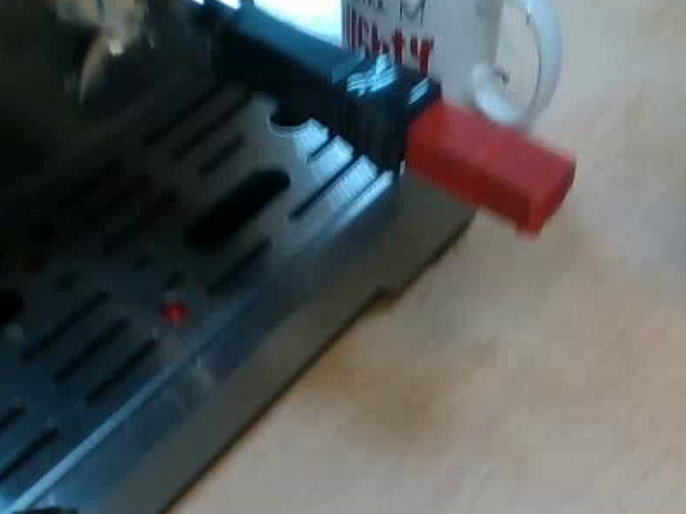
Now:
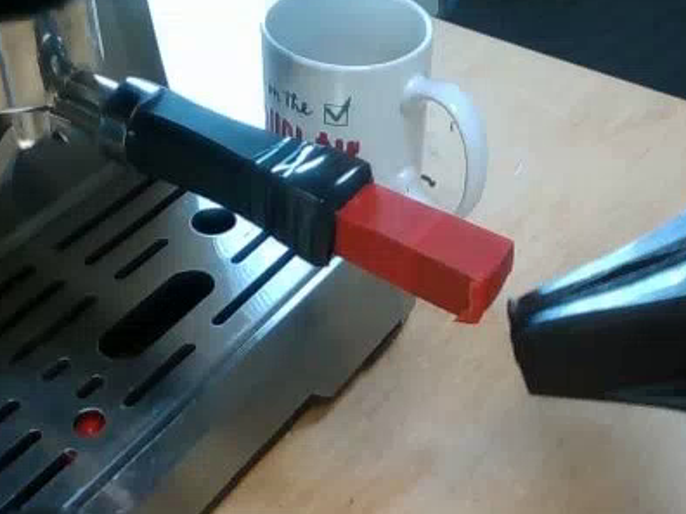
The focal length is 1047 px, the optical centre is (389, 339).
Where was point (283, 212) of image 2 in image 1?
[356, 128]
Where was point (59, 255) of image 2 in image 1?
[146, 151]
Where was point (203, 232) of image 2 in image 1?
[280, 130]
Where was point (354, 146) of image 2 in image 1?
[428, 44]
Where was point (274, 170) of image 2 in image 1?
[349, 89]
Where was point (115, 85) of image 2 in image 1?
[200, 0]
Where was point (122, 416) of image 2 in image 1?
[203, 305]
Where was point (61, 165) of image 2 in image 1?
[149, 68]
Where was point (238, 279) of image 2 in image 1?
[313, 177]
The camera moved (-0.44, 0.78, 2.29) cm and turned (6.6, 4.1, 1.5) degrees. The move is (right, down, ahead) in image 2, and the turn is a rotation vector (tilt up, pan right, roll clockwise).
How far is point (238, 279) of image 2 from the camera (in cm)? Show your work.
Match in image 1: (313, 177)
Lens distortion: small
Without the rotation = (313, 177) rotated by (-6.6, -4.1, -1.5) degrees = (236, 301)
Shift in y = 301 − 279 = 22 px
Pixels from centre = 301 − 339 = -38 px
Depth = (focal length × move down − pixels from centre × move ahead) / shift = (1047 × 0.78 − (-38) × 2.29) / 22 = (816.66 − (-87.02)) / 22 = 903.68 / 22 = 41.1 cm
